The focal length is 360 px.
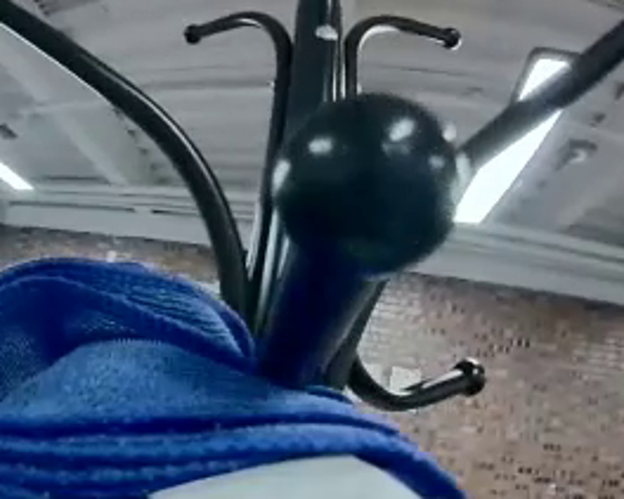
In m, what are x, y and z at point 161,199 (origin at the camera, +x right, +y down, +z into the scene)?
(-1.099, -0.395, 2.530)

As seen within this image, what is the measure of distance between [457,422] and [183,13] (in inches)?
112.61

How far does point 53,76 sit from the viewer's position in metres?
1.47

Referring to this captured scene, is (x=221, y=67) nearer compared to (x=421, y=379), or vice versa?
(x=221, y=67)

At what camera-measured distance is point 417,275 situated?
2745 millimetres

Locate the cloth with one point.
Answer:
(102, 398)

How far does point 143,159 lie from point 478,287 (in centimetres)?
267.9

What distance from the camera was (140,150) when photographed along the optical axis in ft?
8.17

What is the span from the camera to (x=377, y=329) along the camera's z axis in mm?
2582

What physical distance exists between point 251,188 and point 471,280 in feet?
5.91

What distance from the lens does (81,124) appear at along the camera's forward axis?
1.77 m

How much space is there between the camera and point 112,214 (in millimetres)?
2833

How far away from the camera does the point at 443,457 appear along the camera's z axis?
2289mm

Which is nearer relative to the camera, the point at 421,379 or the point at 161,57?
the point at 161,57

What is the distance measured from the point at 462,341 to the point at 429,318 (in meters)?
0.28

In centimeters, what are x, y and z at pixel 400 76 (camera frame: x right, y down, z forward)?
(48.6, -84.8, 184.1)

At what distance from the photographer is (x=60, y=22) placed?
4.568 feet
